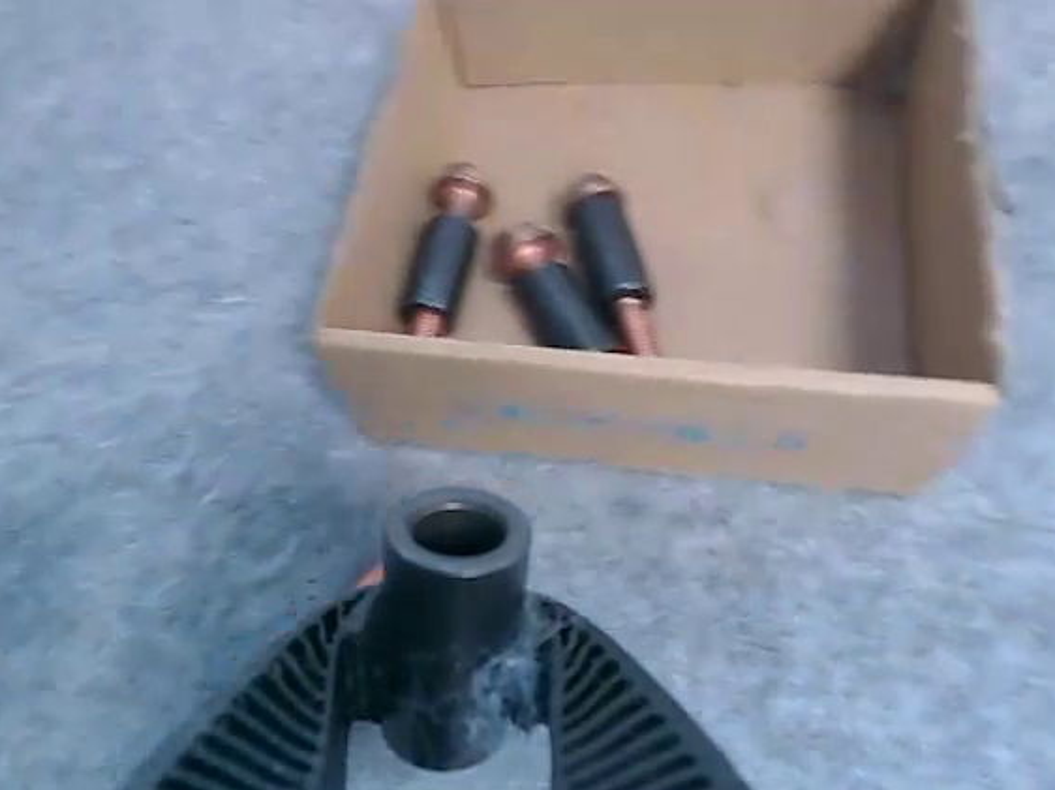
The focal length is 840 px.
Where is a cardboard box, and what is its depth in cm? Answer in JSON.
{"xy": [791, 145], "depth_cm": 27.2}
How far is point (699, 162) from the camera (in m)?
0.275
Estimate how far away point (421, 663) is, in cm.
10.2
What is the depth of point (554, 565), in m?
0.224
